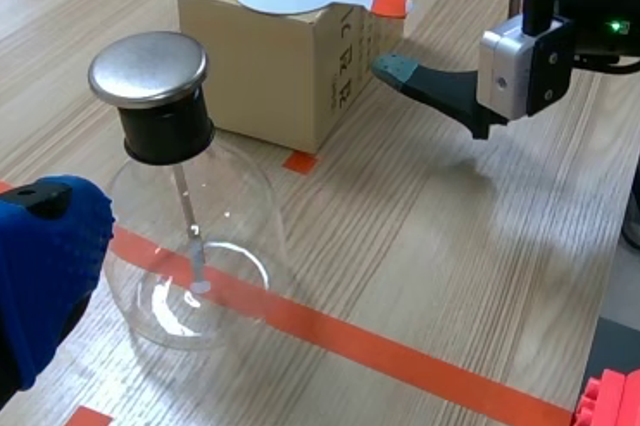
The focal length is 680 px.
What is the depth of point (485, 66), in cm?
34.7
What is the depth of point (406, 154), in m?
0.464
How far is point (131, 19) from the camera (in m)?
0.605
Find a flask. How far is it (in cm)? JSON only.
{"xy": [185, 192], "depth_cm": 30.5}
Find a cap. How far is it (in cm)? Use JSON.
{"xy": [150, 75], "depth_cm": 27.2}
